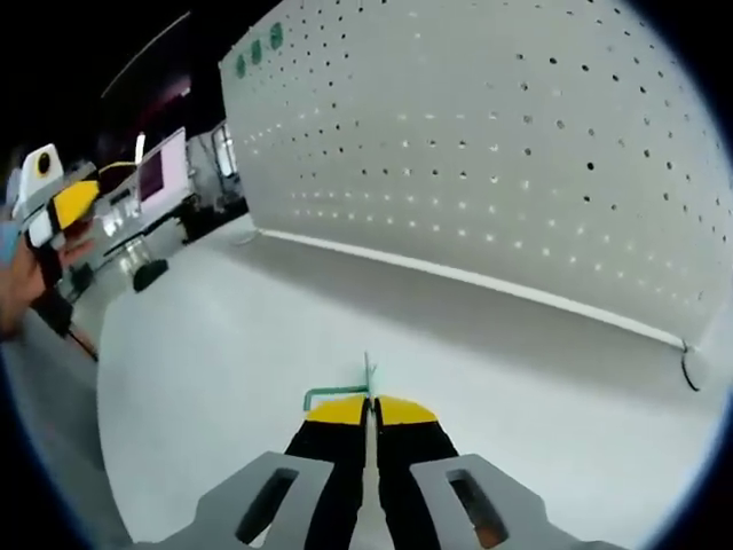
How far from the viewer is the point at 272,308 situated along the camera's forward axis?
0.227 metres

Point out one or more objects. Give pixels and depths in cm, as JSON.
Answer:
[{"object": "green hook", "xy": [337, 391], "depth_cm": 14.5}, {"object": "pegboard", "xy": [481, 172], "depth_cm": 16.2}]

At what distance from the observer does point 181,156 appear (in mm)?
530

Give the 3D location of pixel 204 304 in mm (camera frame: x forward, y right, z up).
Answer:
(251, -208, -26)

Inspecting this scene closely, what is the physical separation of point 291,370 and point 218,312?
0.138 m

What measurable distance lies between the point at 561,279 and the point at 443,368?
130mm

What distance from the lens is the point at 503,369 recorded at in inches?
5.44

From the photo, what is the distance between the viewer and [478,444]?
0.101 m

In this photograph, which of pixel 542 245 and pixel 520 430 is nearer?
pixel 520 430

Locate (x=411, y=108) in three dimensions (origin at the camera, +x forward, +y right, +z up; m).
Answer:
(0.162, 0.034, 0.146)

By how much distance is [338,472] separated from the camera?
51mm

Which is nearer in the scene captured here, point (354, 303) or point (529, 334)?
point (529, 334)

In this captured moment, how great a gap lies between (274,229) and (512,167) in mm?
369

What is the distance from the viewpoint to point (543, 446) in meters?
0.087

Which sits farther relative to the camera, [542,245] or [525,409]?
[542,245]

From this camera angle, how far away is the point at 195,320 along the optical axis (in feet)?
0.741

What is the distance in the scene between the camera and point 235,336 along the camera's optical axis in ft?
0.653

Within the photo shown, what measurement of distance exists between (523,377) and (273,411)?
166 millimetres
